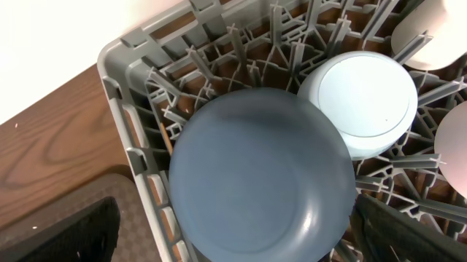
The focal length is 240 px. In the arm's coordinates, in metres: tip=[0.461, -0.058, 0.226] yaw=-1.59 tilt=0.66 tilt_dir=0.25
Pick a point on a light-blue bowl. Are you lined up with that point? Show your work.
Light-blue bowl: at (263, 175)
Spot straight below the gripper: (258, 195)
Error right in the picture ~ 0.005 m
Error up in the picture ~ 0.018 m
Picture right, in the arm's axes = (cos(yaw), sin(yaw)) = (cos(-1.59), sin(-1.59)) = (-0.019, -1.000)
Picture up, in the arm's axes = (-sin(yaw), cos(yaw)) = (1.000, -0.019)
Move = error right * picture right + error up * picture up = 0.005 * (-0.019, -1.000) + 0.018 * (1.000, -0.019) = (0.018, -0.005) m
Goal = tip + move = (0.461, -0.058) + (0.018, -0.005) = (0.479, -0.063) m
Distance to move = sqrt(0.018**2 + (-0.005)**2) = 0.019 m
Lined up (within 0.02 m)? 0.019 < 0.02, so yes
